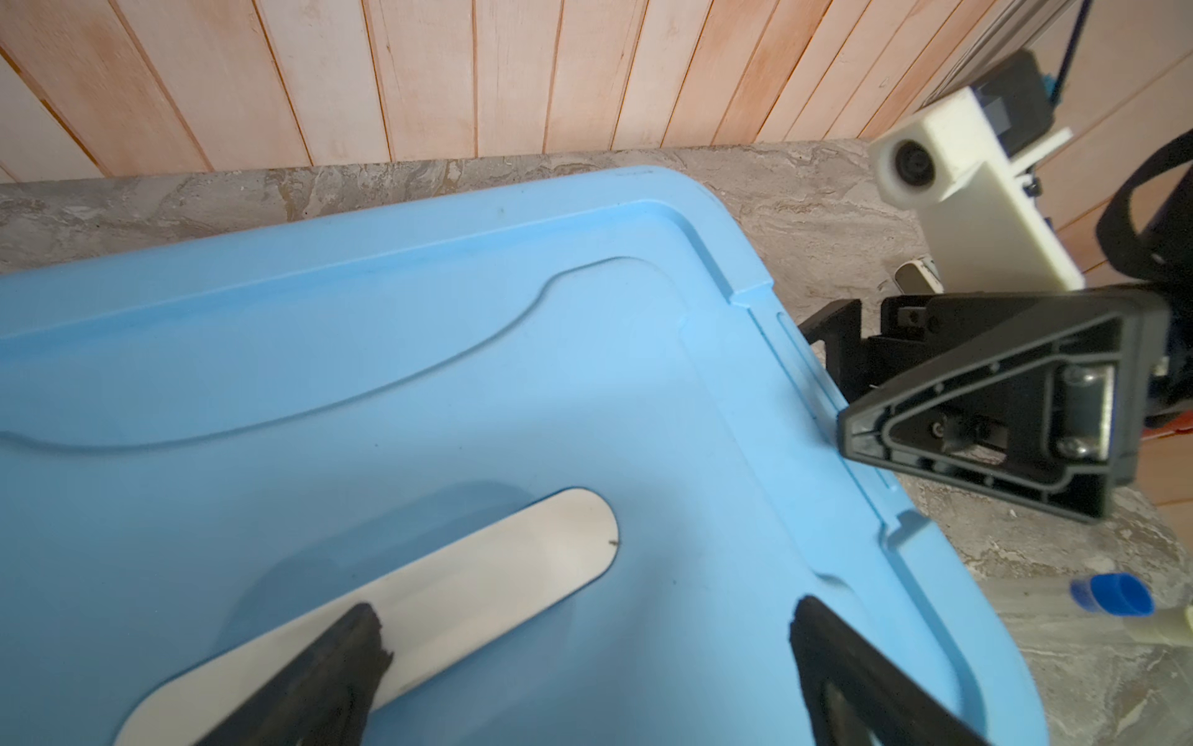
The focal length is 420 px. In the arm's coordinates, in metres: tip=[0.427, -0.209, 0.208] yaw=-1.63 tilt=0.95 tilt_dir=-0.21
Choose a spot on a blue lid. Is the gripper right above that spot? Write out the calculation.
Blue lid: at (283, 402)
Spot straight below the gripper: (565, 625)
Gap right in the image ≈ -0.081 m
Gap up in the image ≈ 0.051 m
Image right, in the arm's axes = (cos(yaw), sin(yaw)) = (cos(-1.63), sin(-1.63)) = (-0.059, -0.998)
Image up, in the arm's axes = (-sin(yaw), cos(yaw)) = (0.998, -0.059)
Move = gap right × image right + gap up × image up = -0.081 × (-0.059, -0.998) + 0.051 × (0.998, -0.059) = (0.056, 0.078) m
New position = tip + move = (0.427, -0.209) + (0.056, 0.078) = (0.483, -0.131) m
Length of the move = √(0.056² + 0.078²) = 0.096 m
Lined up (within 0.02 m)? 0.096 ≥ 0.02, so no
